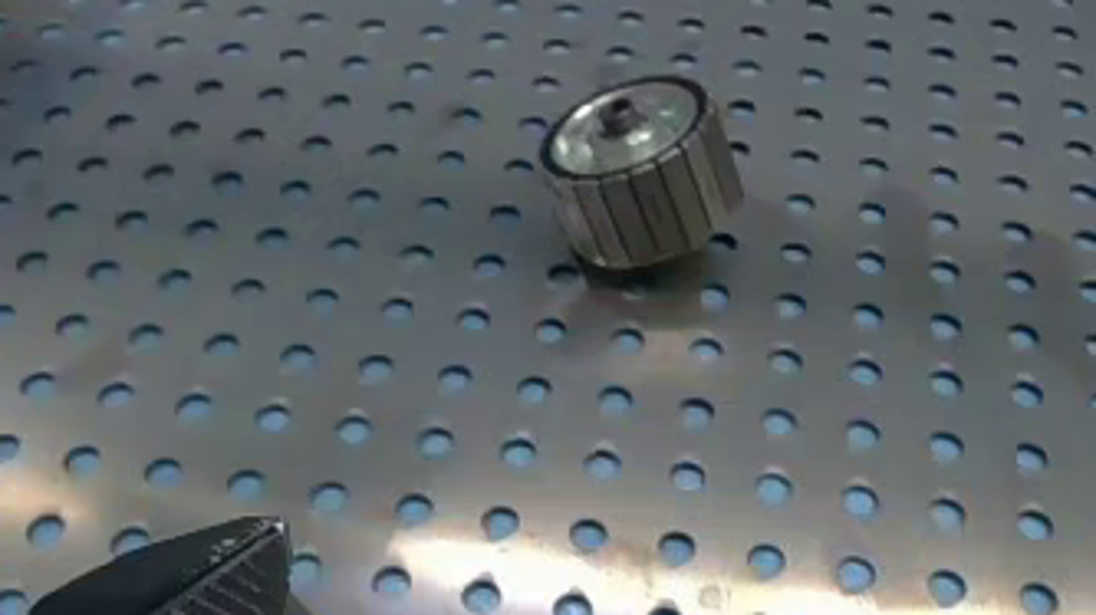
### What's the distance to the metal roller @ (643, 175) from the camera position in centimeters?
25.3 cm

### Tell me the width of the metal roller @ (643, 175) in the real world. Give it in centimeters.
3.6 cm

